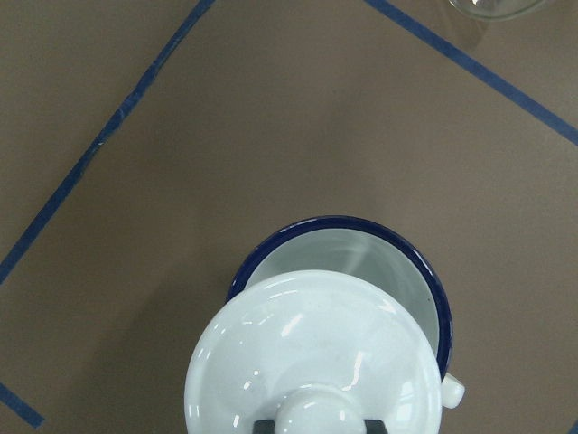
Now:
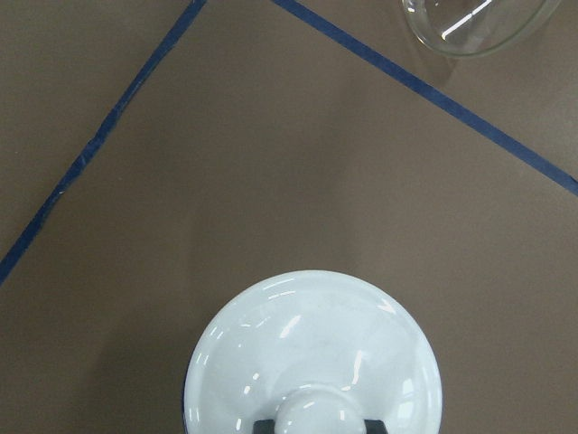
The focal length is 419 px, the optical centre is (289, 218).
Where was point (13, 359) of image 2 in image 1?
[53, 299]
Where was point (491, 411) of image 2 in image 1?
[506, 365]
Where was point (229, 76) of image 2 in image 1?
[264, 36]
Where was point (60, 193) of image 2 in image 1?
[100, 145]
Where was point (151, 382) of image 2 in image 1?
[181, 324]
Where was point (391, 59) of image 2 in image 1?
[422, 23]
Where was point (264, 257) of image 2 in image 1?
[292, 211]
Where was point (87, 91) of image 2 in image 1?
[126, 47]
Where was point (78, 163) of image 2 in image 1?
[117, 115]
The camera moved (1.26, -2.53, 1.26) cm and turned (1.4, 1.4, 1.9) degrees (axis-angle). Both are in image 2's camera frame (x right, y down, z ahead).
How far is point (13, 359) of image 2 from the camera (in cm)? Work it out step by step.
In image 1: (53, 299)
Lens distortion: small
Corrected for the turn = (53, 299) rotated by (-1.4, -1.4, -1.9) degrees = (41, 319)
Disparity in y = 319 - 359 = -40 px
Pixels from centre = 319 - 218 = 101 px
Depth = (focal length * move down - pixels from centre * move ahead) / disparity = (419 * (-2.53) - 101 * 1.26) / (-40) = (-1060.07 - 127.26) / (-40) = -1187.33 / (-40) = 29.7 cm
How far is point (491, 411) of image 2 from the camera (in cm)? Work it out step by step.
In image 1: (506, 365)
Lens distortion: small
Corrected for the turn = (506, 365) rotated by (-1.4, -1.4, -1.9) degrees = (500, 368)
Disparity in y = 368 - 411 = -43 px
Pixels from centre = 368 - 218 = 150 px
Depth = (focal length * move down - pixels from centre * move ahead) / disparity = (419 * (-2.53) - 150 * 1.26) / (-43) = (-1060.07 - 189) / (-43) = -1249.07 / (-43) = 29.0 cm
